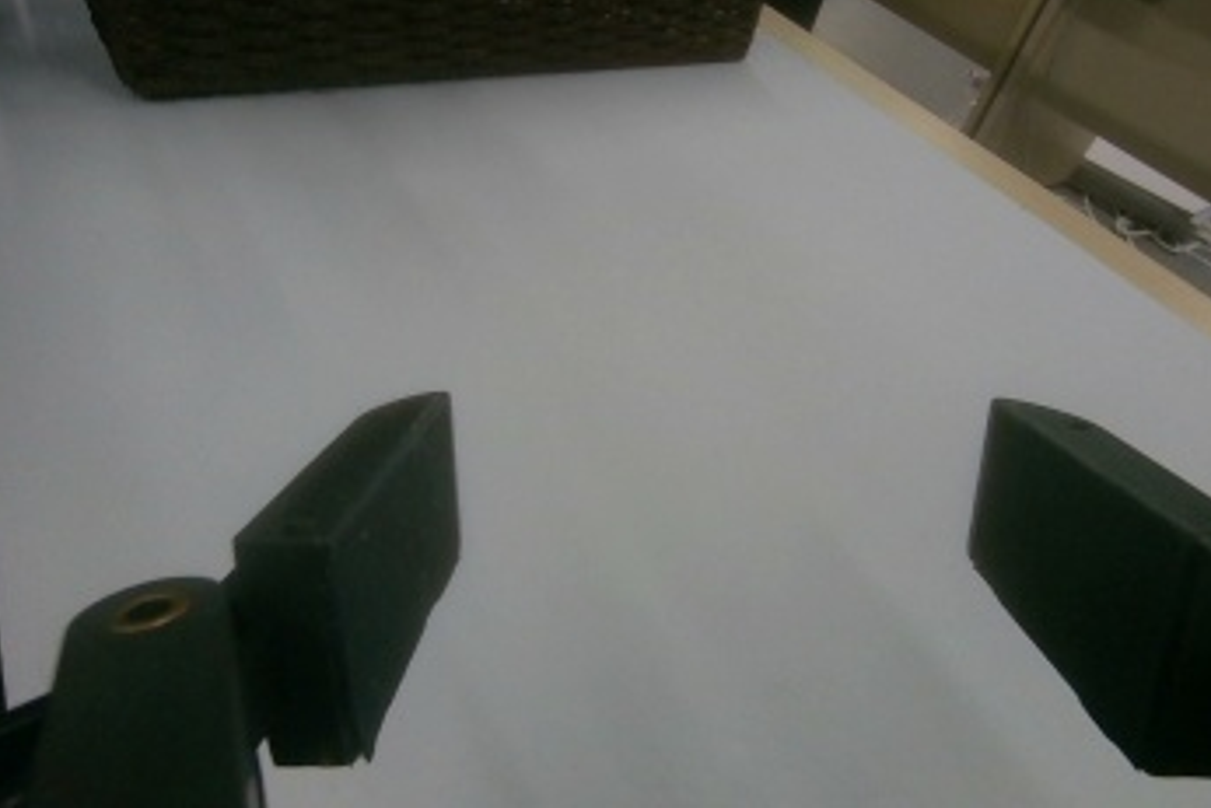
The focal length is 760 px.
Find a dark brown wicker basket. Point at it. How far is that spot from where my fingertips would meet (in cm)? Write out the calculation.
Where the fingertips would meet: at (706, 432), depth ≈ 11.2 cm
Dark brown wicker basket: at (211, 29), depth ≈ 33.9 cm
Forward = object depth - fingertip depth = 33.9 - 11.2 = 22.7 cm
Right of the fingertips ≈ -20.4 cm
Down from the fingertips ≈ -16.8 cm
Distance = sqrt(forward^2 + right^2 + down^2) = sqrt(22.7^2 + (-20.4)^2 + (-16.8)^2) = 34.8 cm
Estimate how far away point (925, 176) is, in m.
0.46
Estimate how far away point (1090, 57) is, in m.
1.52
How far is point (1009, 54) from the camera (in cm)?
159.0
